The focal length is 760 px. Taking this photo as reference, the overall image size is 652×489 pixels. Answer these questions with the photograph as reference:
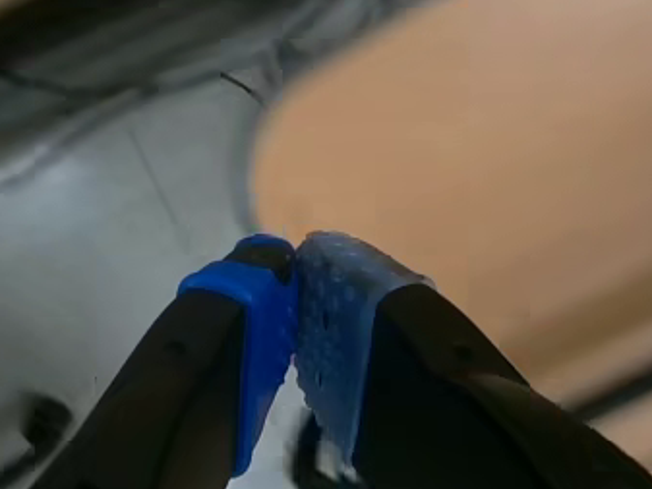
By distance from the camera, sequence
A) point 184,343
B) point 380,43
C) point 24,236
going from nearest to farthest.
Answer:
point 184,343 < point 380,43 < point 24,236

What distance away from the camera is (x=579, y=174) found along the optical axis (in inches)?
12.60

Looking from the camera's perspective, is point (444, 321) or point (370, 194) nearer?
point (444, 321)

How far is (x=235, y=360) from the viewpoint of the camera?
10.0 cm

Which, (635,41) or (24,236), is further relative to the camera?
(24,236)

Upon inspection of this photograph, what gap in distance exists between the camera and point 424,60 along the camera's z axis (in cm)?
30.2

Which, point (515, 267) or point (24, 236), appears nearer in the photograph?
point (515, 267)

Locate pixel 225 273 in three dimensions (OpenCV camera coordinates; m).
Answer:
(-0.015, 0.004, 0.109)

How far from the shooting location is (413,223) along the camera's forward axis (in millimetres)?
320

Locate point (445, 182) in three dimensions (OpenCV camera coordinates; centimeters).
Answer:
(4.8, -2.5, 31.7)

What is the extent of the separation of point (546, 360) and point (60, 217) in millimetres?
640

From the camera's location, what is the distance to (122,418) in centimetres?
7.7

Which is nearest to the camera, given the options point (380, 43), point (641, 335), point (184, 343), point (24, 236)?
point (184, 343)

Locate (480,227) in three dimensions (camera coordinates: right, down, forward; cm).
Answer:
(6.2, -0.7, 32.3)

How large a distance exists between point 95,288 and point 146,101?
0.244 metres

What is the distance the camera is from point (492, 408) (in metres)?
0.081

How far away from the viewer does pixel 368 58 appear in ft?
0.983

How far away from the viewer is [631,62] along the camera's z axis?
1.014ft

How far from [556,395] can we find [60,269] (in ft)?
2.233

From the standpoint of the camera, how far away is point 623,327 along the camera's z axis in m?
0.338

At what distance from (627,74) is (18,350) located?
800mm

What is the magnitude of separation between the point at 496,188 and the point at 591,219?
4.1cm

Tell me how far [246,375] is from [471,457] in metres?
0.036
